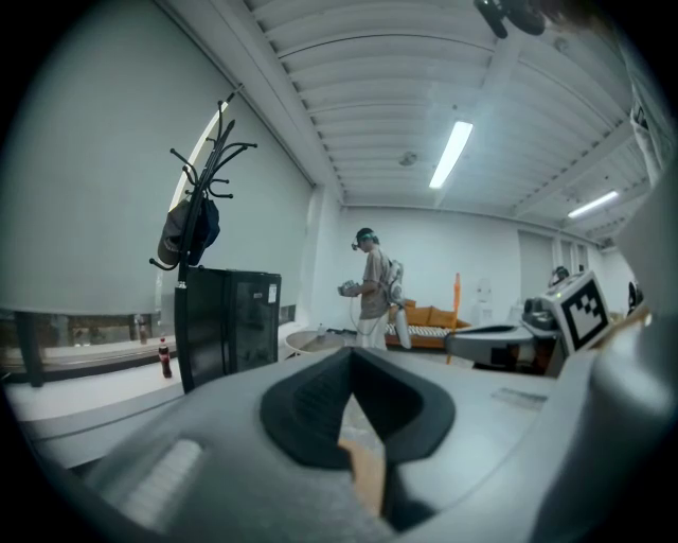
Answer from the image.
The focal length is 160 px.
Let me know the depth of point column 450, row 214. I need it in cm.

approximately 290 cm

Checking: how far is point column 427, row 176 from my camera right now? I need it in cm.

approximately 231 cm

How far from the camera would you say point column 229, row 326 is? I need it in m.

approximately 0.57 m

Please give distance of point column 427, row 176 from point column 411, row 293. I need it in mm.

approximately 2097 mm

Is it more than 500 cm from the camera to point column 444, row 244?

no

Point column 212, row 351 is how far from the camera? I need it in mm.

approximately 554 mm

